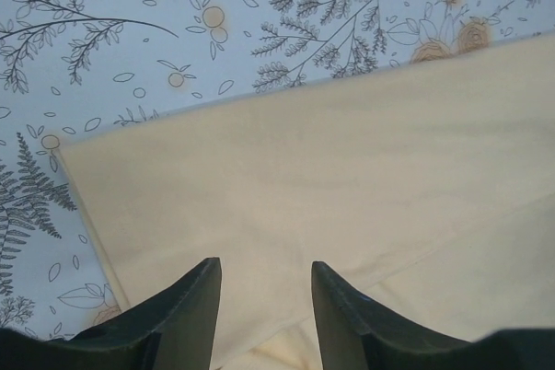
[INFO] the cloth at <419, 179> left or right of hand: Right
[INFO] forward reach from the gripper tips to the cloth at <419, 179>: 11.6 cm
